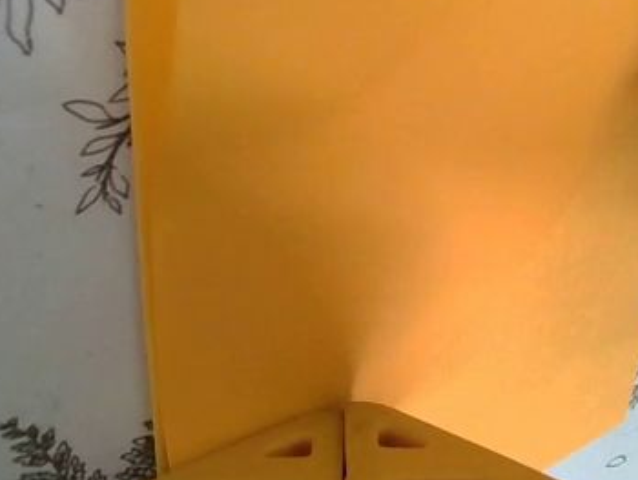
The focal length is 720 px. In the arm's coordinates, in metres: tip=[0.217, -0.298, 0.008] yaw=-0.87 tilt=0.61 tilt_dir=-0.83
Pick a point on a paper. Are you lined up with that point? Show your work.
Paper: at (396, 125)
Spot straight below the gripper: (338, 436)
Error right in the image ≈ 0.007 m
Error up in the image ≈ 0.042 m
Image right, in the arm's axes = (cos(yaw), sin(yaw)) = (cos(-0.87), sin(-0.87)) = (0.645, -0.764)
Image up, in the arm's axes = (-sin(yaw), cos(yaw)) = (0.764, 0.645)
Move = error right × image right + error up × image up = 0.007 × (0.645, -0.764) + 0.042 × (0.764, 0.645) = (0.037, 0.022) m
New position = tip + move = (0.217, -0.298) + (0.037, 0.022) = (0.254, -0.276) m
Distance to move = √(0.037² + 0.022²) = 0.043 m
Lined up (within 0.02 m)? 0.043 ≥ 0.02, so no
